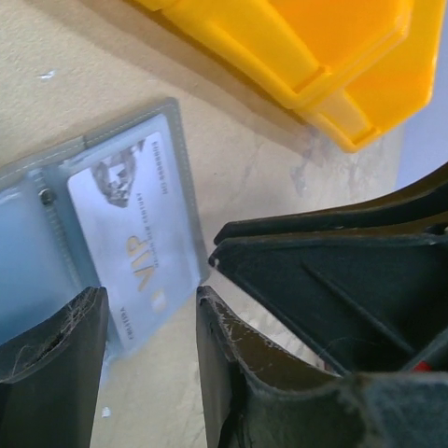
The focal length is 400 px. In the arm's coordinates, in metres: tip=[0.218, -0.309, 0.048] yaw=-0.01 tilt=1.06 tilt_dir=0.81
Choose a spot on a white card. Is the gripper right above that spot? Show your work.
White card: pixel (125, 191)
Where the gripper would land: (105, 283)
Offset right in the picture ≈ 0.009 m
Offset up in the picture ≈ 0.037 m
Picture right, in the arm's axes = (cos(yaw), sin(yaw)) = (cos(-0.01), sin(-0.01)) = (1.000, -0.010)
Picture up, in the arm's axes = (-sin(yaw), cos(yaw)) = (0.010, 1.000)
Move = offset right · picture right + offset up · picture up = 0.009 · (1.000, -0.010) + 0.037 · (0.010, 1.000) = (0.009, 0.037) m
Target = tip + move = (0.218, -0.309) + (0.009, 0.037) = (0.227, -0.272) m
Distance to move = √(0.009² + 0.037²) = 0.038 m
Lined up (within 0.02 m)? 0.038 ≥ 0.02, so no
